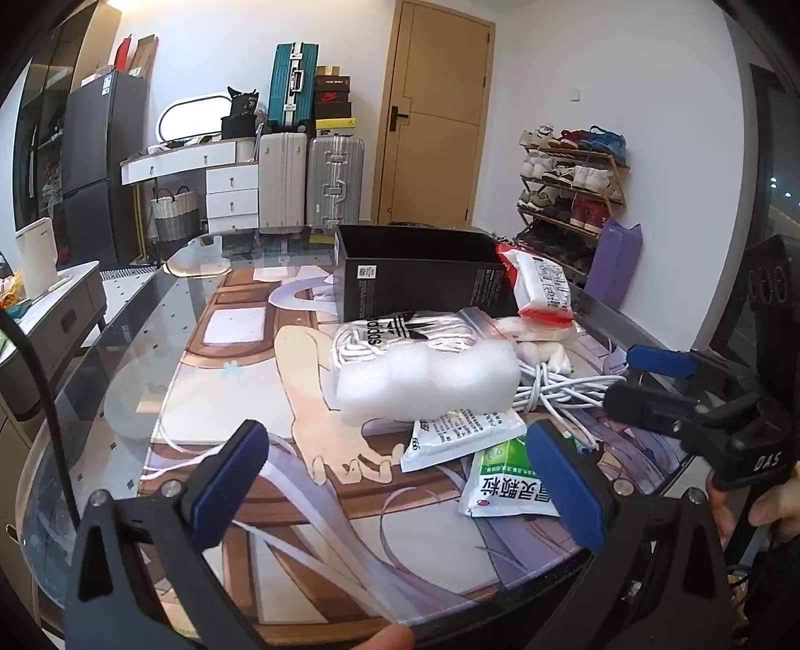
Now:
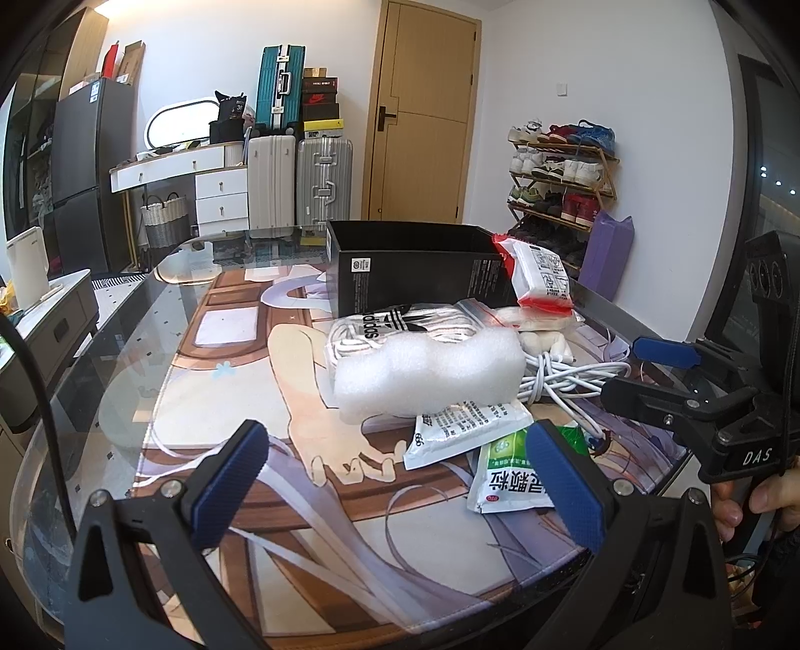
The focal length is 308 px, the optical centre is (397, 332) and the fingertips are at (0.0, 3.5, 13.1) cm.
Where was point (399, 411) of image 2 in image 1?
[398, 416]
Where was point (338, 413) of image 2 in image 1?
[340, 415]
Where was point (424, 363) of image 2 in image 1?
[423, 372]
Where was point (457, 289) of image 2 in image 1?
[460, 297]
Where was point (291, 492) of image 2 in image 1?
[292, 489]
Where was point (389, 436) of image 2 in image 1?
[388, 439]
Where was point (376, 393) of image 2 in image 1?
[376, 399]
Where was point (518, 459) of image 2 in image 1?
[510, 466]
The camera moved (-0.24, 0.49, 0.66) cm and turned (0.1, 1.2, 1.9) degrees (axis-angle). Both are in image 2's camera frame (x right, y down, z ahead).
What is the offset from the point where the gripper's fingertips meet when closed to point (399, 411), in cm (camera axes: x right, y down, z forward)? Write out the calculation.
Same point in image 1: (398, 416)
Lens distortion: small
Without the rotation = (398, 416) rotated by (-0.1, -1.2, -1.9) degrees = (394, 417)
Disparity in y = 417 − 411 = 6 px, too small to triangulate
Depth ≈ 14.9 cm
Right of the camera = (x − centre x) × depth / focal length = (399 − 397) × 14.9 / 308 = 0.1 cm
Down from the camera = (y − centre y) × depth / focal length = (411 − 332) × 14.9 / 308 = 3.8 cm
From the fingertips = (right, down, depth) − fingertips = (0.1, 3.8, 14.9) − (0.0, 3.5, 13.1) = (0.1, 0.3, 1.8) cm
Between the fingers? no
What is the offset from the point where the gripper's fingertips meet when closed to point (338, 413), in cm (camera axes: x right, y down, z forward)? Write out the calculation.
Same point in image 1: (340, 415)
Lens distortion: small
Without the rotation = (340, 415) rotated by (-0.1, -1.2, -1.9) degrees = (336, 418)
Disparity in y = 418 − 413 = 5 px, too small to triangulate
Depth ≈ 17.3 cm
Right of the camera ≈ -3.5 cm
Down from the camera ≈ 4.7 cm
From the fingertips = (right, down, depth) − fingertips = (-3.5, 4.7, 17.3) − (0.0, 3.5, 13.1) = (-3.5, 1.2, 4.2) cm
Between the fingers? no
